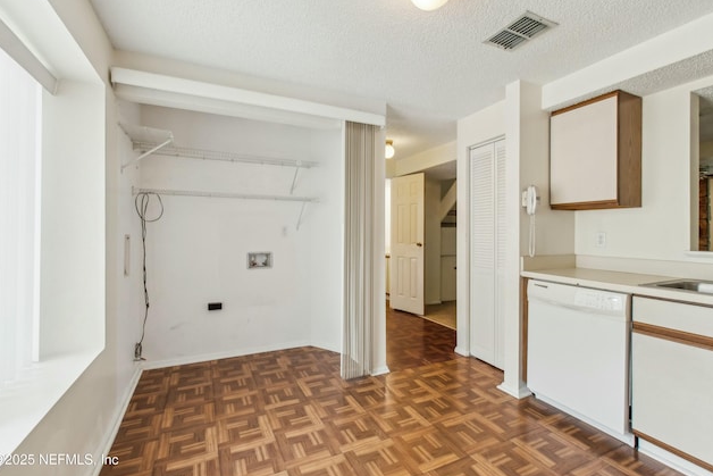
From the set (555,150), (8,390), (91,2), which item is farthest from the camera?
(555,150)

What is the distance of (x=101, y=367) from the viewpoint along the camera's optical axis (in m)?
1.89

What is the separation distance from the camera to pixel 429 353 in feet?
11.4

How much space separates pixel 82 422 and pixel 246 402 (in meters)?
1.06

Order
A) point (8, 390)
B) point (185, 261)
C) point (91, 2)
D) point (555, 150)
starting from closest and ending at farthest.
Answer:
point (8, 390)
point (91, 2)
point (555, 150)
point (185, 261)

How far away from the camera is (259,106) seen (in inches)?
102

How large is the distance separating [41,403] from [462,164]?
11.4ft

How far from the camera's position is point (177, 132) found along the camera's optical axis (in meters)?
3.15

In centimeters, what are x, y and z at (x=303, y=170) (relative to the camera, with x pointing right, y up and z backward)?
(-59, 74, -370)

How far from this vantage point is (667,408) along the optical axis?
1787 mm

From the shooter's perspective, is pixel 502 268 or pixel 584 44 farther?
pixel 502 268

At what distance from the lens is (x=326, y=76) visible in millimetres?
2598

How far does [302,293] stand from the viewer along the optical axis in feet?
12.2

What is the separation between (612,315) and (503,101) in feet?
6.46

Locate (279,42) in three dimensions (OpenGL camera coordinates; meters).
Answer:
(-0.49, 1.25, -2.14)

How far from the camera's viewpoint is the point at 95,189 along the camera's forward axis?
188 cm

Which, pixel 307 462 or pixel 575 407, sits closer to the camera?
pixel 307 462

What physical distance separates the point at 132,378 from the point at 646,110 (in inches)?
175

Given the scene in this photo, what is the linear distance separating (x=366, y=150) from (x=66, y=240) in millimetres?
2178

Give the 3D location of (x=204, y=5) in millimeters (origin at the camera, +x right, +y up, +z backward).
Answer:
(-813, 1247, -1789)

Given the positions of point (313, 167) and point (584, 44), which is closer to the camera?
point (584, 44)

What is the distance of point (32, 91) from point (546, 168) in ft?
11.1

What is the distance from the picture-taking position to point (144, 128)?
2.34 meters
